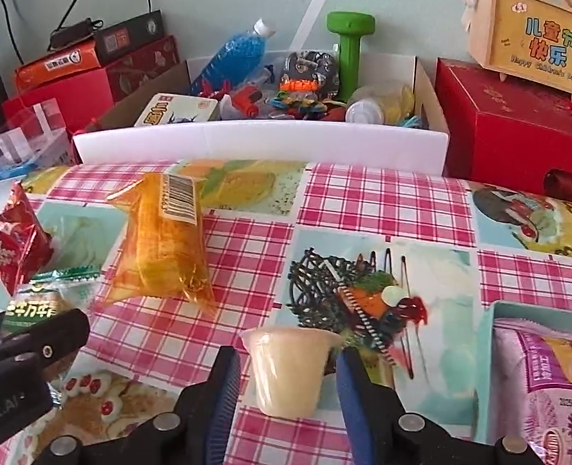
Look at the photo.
Which one is deeper in the image, the surface at (x=375, y=223) or the surface at (x=34, y=291)?
A: the surface at (x=375, y=223)
B: the surface at (x=34, y=291)
Answer: A
Tell me which of the surface at (x=335, y=141) and the surface at (x=340, y=228) sits nearer to the lens.
A: the surface at (x=340, y=228)
B: the surface at (x=335, y=141)
Answer: A
what's the real distance the surface at (x=211, y=11) to the surface at (x=335, y=141)
A: 42 cm
B: 19 cm
Answer: A
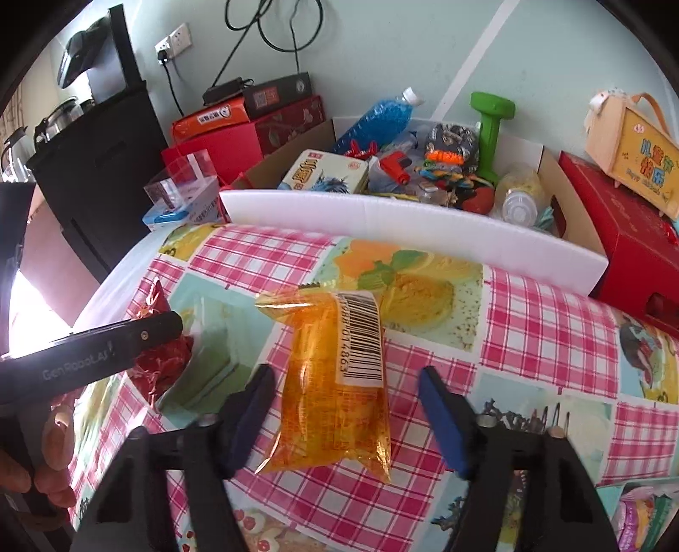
Which one is deeper in the image, the surface at (x=352, y=197) or the surface at (x=537, y=419)?
A: the surface at (x=537, y=419)
B: the surface at (x=352, y=197)
Answer: B
Tell me which of the surface at (x=300, y=231) and the surface at (x=203, y=361) sits nearer to the lens.
A: the surface at (x=203, y=361)
B: the surface at (x=300, y=231)
Answer: A
what's the real distance the surface at (x=192, y=401) to the surface at (x=352, y=197)
A: 30 cm
B: 20 cm
Answer: B
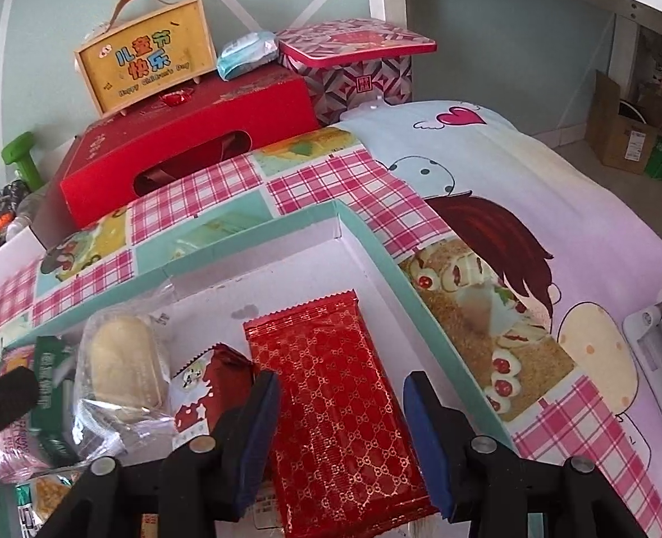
Which one is deeper in the image, the surface at (x=102, y=450) or the surface at (x=285, y=90)?
A: the surface at (x=285, y=90)
B: the surface at (x=102, y=450)
Answer: A
Tell me which of the surface at (x=355, y=92) and the surface at (x=73, y=288) sits nearer to the lens.
A: the surface at (x=355, y=92)
B: the surface at (x=73, y=288)
Answer: B
what's the real distance the surface at (x=285, y=90) to the surface at (x=354, y=475)
A: 70 cm
B: 208 cm
C: 121 cm
D: 41 cm
Answer: D
